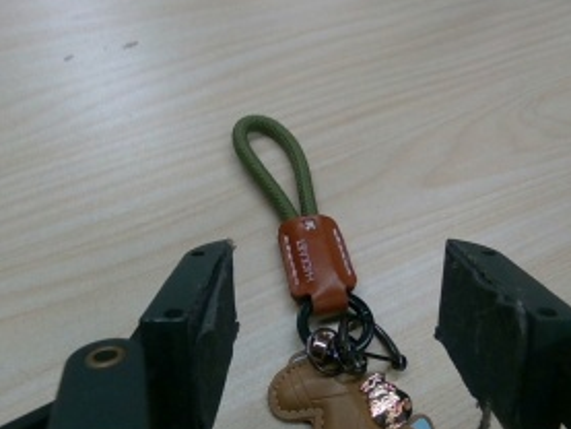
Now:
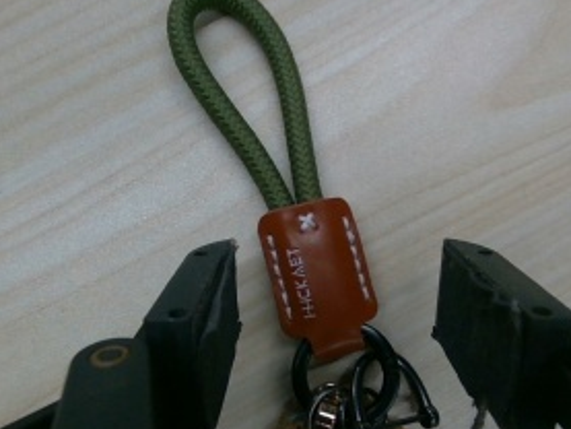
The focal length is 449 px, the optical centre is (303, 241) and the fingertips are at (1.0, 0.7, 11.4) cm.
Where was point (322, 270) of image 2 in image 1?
[319, 253]
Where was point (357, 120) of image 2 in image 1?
[342, 189]
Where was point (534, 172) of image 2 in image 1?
[457, 220]
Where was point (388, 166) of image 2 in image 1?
[361, 211]
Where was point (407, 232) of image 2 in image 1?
[375, 249]
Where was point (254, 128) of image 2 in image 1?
[277, 182]
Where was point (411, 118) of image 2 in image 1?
[375, 189]
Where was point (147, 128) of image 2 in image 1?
[207, 188]
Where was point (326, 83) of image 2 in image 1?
[324, 169]
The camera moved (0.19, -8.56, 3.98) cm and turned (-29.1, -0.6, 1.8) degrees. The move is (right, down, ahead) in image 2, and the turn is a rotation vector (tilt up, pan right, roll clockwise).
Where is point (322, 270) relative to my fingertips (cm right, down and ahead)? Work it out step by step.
In image 1: (319, 253)
Lens distortion: small
Corrected for the turn = (319, 253) rotated by (29.1, 0.6, -1.8) degrees = (323, 6)
Disparity in y = 6 - 270 = -264 px
Pixels from centre = 6 - 241 = -235 px
Depth = (focal length × move down - pixels from centre × move ahead) / disparity = (449 × (-8.56) - (-235) × 3.98) / (-264) = (-3843.44 - (-935.3)) / (-264) = -2908.14 / (-264) = 11.0 cm
Right of the camera = (x - centre x) × depth / focal length = (322 - 303) × 11.0 / 449 = 0.5 cm
Down from the camera = (y - centre y) × depth / focal length = (270 - 241) × 11.0 / 449 = 0.7 cm
From the fingertips = (right, down, depth) - fingertips = (0.5, 0.7, 11.0) - (1.0, 0.7, 11.4) = (-0.5, 0.0, -0.4) cm
Between the fingers? yes
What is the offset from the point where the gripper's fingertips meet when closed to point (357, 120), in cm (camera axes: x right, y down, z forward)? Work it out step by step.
In image 1: (342, 189)
Lens distortion: small
Corrected for the turn = (342, 189) rotated by (29.1, 0.6, -1.8) degrees = (350, -84)
Disparity in y = -84 - 120 = -204 px
Pixels from centre = -84 - 241 = -325 px
Depth = (focal length × move down - pixels from centre × move ahead) / disparity = (449 × (-8.56) - (-325) × 3.98) / (-204) = (-3843.44 - (-1293.5)) / (-204) = -2549.94 / (-204) = 12.5 cm
Right of the camera = (x - centre x) × depth / focal length = (357 - 303) × 12.5 / 449 = 1.5 cm
Down from the camera = (y - centre y) × depth / focal length = (120 - 241) × 12.5 / 449 = -3.4 cm
From the fingertips = (right, down, depth) - fingertips = (1.5, -3.4, 12.5) - (1.0, 0.7, 11.4) = (0.5, -4.1, 1.1) cm
Between the fingers? no
